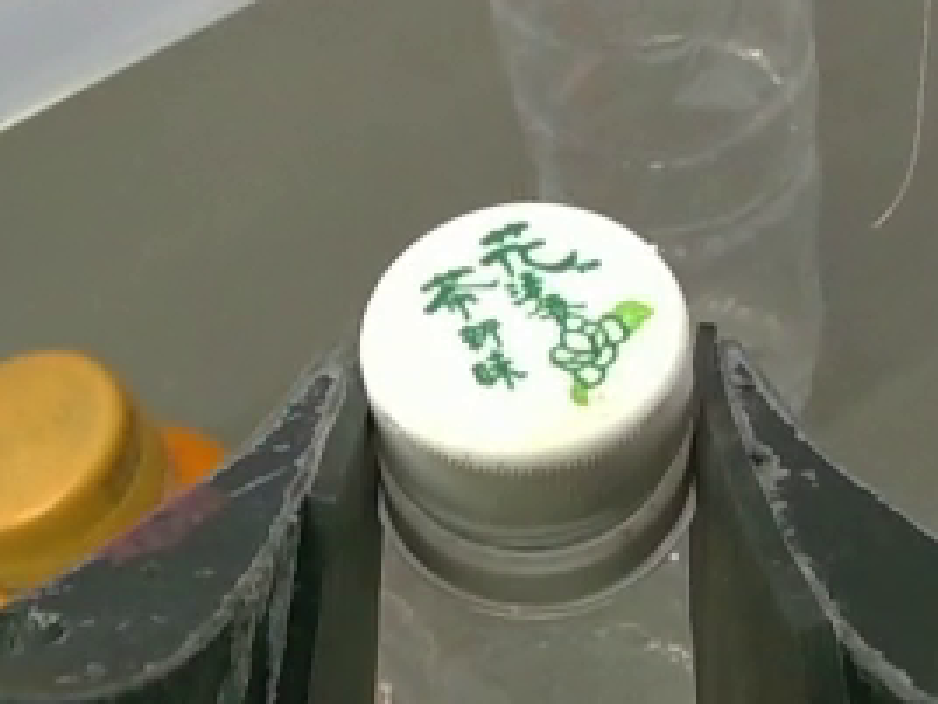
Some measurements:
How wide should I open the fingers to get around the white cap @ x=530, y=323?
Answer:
roughly 0.027 meters
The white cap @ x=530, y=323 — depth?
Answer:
I'd estimate 0.120 meters.
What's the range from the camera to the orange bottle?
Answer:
I'd say 0.238 meters.
